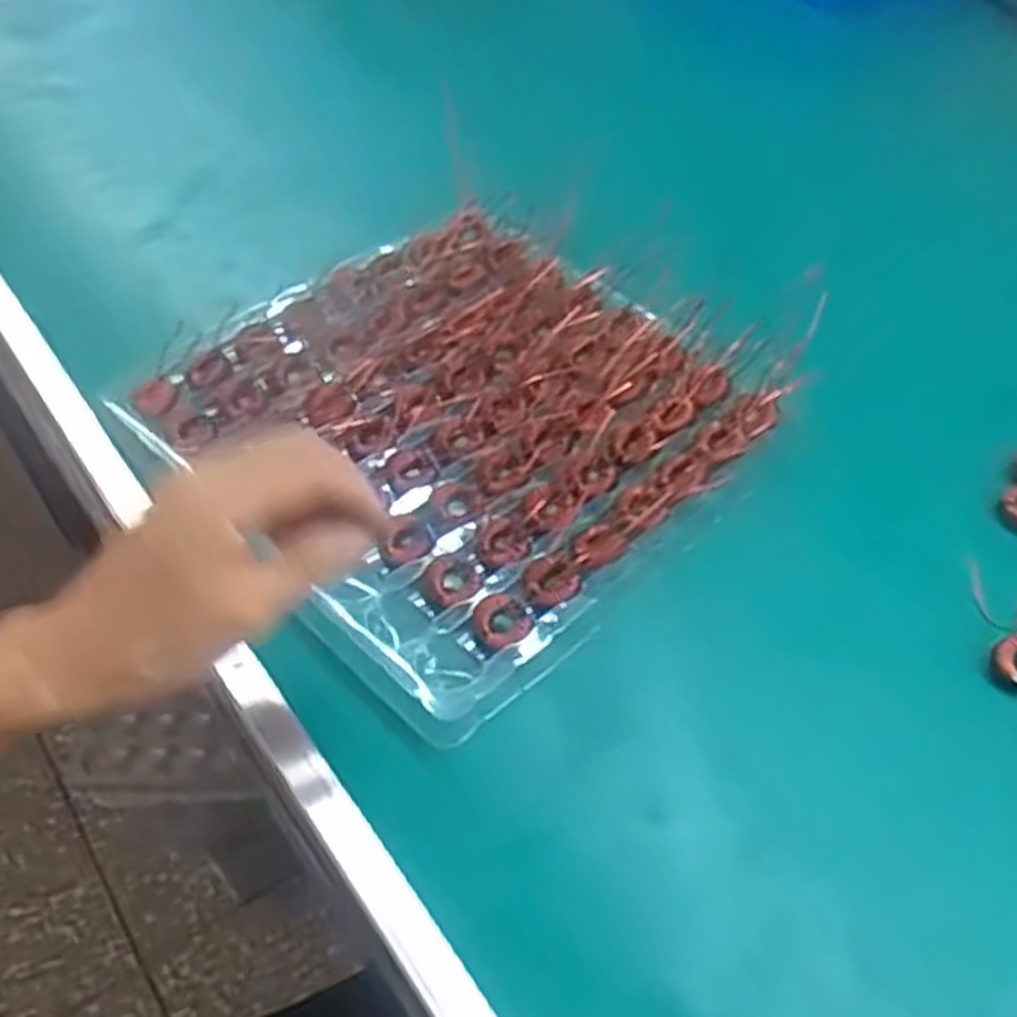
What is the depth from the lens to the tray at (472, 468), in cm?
51.4
